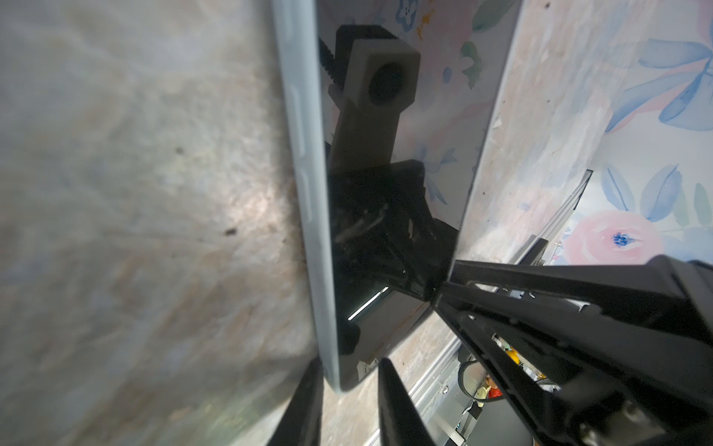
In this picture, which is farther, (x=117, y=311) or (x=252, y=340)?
(x=252, y=340)

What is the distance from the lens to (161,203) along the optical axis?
0.043m

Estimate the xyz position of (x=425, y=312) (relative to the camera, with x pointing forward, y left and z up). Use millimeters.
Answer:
(127, -39, -40)

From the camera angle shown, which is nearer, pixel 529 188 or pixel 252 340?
pixel 252 340

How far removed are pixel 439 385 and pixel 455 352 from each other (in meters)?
0.038

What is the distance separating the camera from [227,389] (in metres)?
0.070

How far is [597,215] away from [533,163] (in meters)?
0.431

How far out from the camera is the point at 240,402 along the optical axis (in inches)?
2.96

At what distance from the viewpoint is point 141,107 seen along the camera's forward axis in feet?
0.120

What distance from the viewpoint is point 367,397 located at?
14.5cm

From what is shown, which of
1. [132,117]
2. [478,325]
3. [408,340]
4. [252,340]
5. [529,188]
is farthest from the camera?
[529,188]

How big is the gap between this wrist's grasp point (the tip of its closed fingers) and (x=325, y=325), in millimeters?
29

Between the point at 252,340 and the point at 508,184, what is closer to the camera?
the point at 252,340

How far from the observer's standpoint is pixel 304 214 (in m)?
0.061

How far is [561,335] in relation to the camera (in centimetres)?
8.4

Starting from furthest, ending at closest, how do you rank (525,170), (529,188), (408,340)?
(529,188) → (525,170) → (408,340)

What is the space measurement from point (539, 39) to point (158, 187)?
0.155 m

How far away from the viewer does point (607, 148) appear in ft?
1.354

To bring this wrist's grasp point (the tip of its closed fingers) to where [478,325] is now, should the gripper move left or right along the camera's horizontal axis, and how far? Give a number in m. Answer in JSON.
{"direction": "right", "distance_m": 0.060}

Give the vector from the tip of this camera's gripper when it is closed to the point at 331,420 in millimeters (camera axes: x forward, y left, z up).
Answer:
(29, 8, -38)

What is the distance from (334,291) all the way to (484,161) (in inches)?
3.99

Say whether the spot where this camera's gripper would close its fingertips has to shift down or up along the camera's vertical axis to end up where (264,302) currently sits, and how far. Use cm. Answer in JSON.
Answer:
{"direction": "up", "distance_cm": 3.2}

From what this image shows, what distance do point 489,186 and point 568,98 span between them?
0.348 ft

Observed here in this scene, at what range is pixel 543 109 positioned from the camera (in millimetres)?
151

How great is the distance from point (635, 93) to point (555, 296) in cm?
46.9

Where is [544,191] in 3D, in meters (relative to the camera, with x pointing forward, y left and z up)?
(0.246, -0.194, 0.034)

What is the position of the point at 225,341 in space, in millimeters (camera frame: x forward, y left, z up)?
(63, 31, -27)
